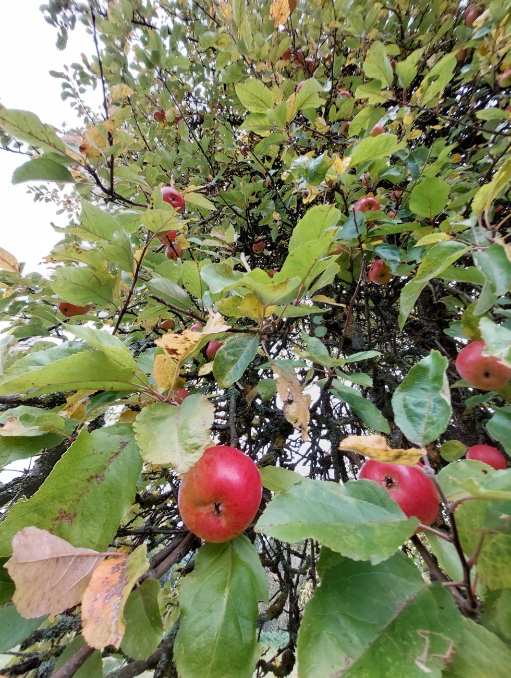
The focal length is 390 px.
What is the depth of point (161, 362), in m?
0.28
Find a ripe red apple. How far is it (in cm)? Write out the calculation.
Position in the image: (220, 494)
Edges: (205, 539), (235, 449)
Apparent size = √((235 − 205)² + (539 − 449)²) = 95 px
Actual size ≈ 7.1 cm
Depth = focal length × actual size / apparent size = 390 × 7.1 / 95 = 29.1 cm
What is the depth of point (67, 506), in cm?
26.0
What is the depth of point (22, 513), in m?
0.25
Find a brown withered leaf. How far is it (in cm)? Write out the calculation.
Position in the image: (110, 598)
Edges: (90, 645), (138, 546)
Apparent size = √((138 − 90)² + (645 − 546)²) = 110 px
Actual size ≈ 6.0 cm
Depth = focal length × actual size / apparent size = 390 × 6.0 / 110 = 21.3 cm
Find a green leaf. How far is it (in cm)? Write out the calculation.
Position in the image: (339, 518)
Edges: (266, 508), (415, 528)
Apparent size = √((415 − 266)² + (528 − 508)²) = 150 px
Actual size ≈ 8.0 cm
Depth = focal length × actual size / apparent size = 390 × 8.0 / 150 = 20.8 cm
